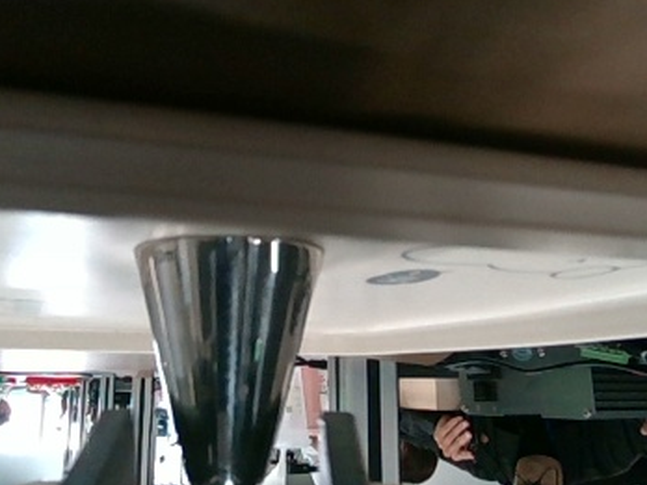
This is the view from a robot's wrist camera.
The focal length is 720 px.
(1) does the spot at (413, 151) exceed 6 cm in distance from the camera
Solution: yes
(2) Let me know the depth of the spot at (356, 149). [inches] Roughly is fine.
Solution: 3 in
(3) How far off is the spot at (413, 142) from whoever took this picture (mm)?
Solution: 86 mm
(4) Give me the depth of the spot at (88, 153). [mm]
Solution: 62 mm
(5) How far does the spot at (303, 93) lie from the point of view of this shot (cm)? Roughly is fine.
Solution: 8 cm
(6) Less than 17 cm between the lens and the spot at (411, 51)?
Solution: yes
